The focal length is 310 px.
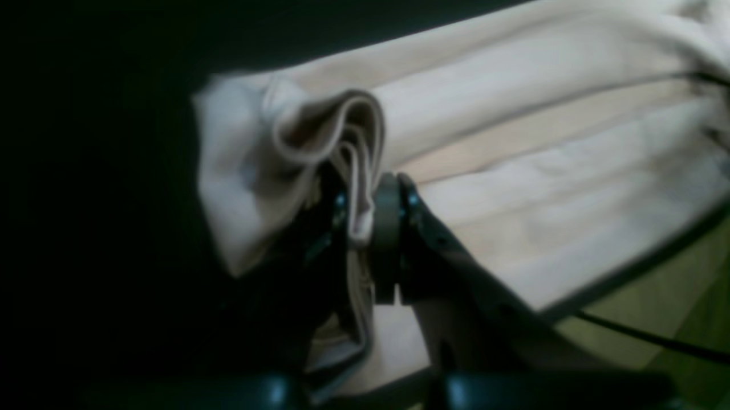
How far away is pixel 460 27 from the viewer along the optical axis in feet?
0.601

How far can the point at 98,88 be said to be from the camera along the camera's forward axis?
14.2 cm

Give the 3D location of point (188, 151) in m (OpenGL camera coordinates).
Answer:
(-0.089, 0.028, -0.150)

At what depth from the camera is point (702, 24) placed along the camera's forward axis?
0.723 feet

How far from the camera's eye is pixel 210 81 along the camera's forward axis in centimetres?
15.1

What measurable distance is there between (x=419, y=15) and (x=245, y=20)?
0.095 m

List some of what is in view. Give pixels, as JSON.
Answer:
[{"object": "cloth", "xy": [315, 133]}]

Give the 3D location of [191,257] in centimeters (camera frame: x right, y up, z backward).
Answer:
(-8.9, -2.4, -15.3)

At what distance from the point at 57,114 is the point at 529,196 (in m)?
0.252

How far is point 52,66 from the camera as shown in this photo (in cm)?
13.7

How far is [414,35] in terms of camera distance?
0.176 metres

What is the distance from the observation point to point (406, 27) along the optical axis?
0.175m

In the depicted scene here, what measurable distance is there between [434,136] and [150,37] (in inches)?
5.91

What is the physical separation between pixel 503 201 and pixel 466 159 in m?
0.034

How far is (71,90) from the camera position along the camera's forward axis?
139 mm
